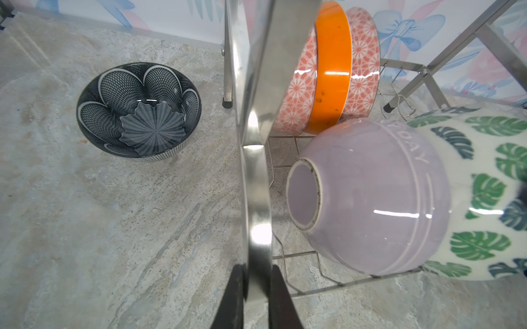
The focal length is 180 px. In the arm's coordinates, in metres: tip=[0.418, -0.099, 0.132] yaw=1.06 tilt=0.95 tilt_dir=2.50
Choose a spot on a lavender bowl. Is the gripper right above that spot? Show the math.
Lavender bowl: pixel (368, 190)
Going straight down, the gripper lands at: (257, 275)
Offset right in the picture ~ 0.060 m
Offset up in the picture ~ 0.040 m
Picture right, in the arm's axes = (cos(yaw), sin(yaw)) = (cos(1.06), sin(1.06)) = (0.489, 0.872)
Picture up, in the arm's axes = (-sin(yaw), cos(yaw)) = (-0.872, 0.489)
Move = offset right * picture right + offset up * picture up = 0.060 * (0.489, 0.872) + 0.040 * (-0.872, 0.489) = (-0.006, 0.072) m
Target = tip + move = (0.418, -0.099) + (-0.006, 0.072) = (0.412, -0.027) m
Length of the move = sqrt((-0.006)**2 + 0.072**2) = 0.072 m
Lined up (within 0.02 m)? 0.072 >= 0.02, so no
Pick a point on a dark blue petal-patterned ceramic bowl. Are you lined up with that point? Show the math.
Dark blue petal-patterned ceramic bowl: pixel (140, 104)
Going straight down, the gripper lands at: (257, 275)
Offset right in the picture ~ -0.133 m
Offset up in the picture ~ 0.176 m
Picture right, in the arm's axes = (cos(yaw), sin(yaw)) = (cos(1.06), sin(1.06)) = (0.489, 0.872)
Picture up, in the arm's axes = (-sin(yaw), cos(yaw)) = (-0.872, 0.489)
Move = offset right * picture right + offset up * picture up = -0.133 * (0.489, 0.872) + 0.176 * (-0.872, 0.489) = (-0.219, -0.030) m
Target = tip + move = (0.418, -0.099) + (-0.219, -0.030) = (0.199, -0.129) m
Length of the move = sqrt((-0.219)**2 + (-0.030)**2) = 0.221 m
Lined up (within 0.02 m)? 0.221 >= 0.02, so no
